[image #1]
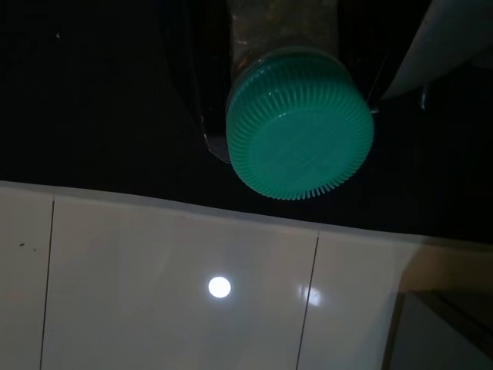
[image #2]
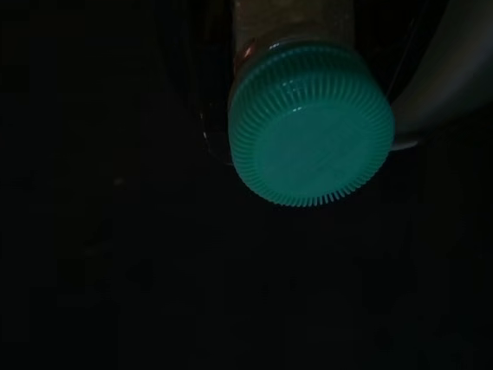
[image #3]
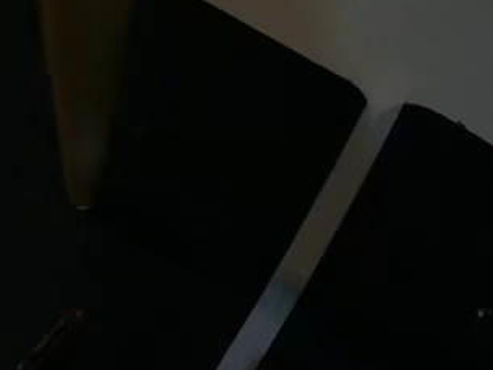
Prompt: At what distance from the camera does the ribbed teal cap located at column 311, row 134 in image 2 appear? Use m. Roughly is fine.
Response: 0.07 meters.

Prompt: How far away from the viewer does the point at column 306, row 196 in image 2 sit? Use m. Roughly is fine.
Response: 0.08 meters.

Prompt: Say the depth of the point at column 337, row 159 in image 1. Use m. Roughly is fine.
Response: 0.07 meters.

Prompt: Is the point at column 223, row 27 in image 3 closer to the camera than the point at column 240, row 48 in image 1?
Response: No.

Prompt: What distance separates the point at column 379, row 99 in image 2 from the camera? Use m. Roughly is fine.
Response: 0.07 meters.

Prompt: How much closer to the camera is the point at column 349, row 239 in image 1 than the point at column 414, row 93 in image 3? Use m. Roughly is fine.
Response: 0.09 meters.

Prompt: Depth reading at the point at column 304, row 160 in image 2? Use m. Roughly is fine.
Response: 0.07 meters.

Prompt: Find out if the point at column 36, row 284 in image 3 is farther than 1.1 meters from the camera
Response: No.

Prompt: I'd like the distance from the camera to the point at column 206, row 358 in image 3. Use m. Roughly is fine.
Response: 0.52 meters.

